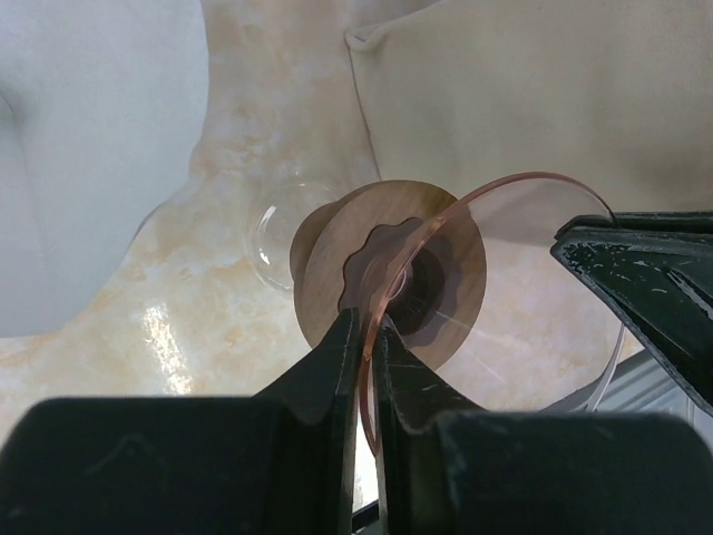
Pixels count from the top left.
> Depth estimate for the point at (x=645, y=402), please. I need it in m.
about 0.579 m
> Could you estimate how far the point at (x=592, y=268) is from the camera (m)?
about 0.155 m
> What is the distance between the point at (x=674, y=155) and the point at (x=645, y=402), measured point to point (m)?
about 0.518 m
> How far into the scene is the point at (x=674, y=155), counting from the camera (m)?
about 0.185 m
